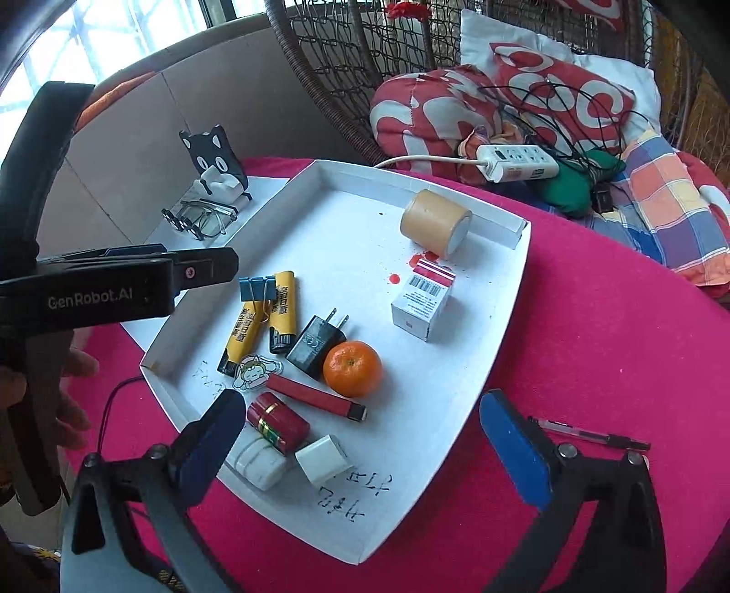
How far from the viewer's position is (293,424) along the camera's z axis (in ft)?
0.58

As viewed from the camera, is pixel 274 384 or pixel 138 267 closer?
pixel 138 267

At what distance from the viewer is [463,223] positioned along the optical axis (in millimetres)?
225

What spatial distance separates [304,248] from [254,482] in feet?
0.73

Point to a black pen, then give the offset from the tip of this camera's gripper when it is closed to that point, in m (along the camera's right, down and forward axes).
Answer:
(589, 434), offset (0.181, 0.065, 0.024)

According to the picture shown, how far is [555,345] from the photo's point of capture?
7.77 inches

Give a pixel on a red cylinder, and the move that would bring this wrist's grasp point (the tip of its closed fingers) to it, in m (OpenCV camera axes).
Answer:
(277, 422), offset (-0.059, 0.042, 0.046)

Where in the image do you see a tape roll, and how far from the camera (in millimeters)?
(434, 221), 222 millimeters

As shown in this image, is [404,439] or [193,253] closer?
[193,253]

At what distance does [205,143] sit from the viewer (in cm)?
27.4

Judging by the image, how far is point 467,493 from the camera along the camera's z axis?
6.19 inches

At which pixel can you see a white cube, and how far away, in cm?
[323,459], 16.2 cm

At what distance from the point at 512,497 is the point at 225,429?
0.636 feet

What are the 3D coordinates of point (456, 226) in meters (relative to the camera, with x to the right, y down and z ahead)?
(0.077, -0.066, 0.215)

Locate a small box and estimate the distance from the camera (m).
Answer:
(422,304), 0.198 m

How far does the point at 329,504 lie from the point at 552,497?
0.17m

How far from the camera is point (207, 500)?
17.1 centimetres

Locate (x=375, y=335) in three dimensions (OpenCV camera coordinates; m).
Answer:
(0.011, 0.022, 0.227)

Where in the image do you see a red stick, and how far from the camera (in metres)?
(315, 397), 0.192 metres

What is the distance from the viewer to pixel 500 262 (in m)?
0.24

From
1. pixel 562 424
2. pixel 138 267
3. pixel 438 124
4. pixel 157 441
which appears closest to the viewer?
pixel 138 267

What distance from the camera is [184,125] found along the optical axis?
32.1cm

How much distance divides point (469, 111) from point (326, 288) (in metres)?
0.34
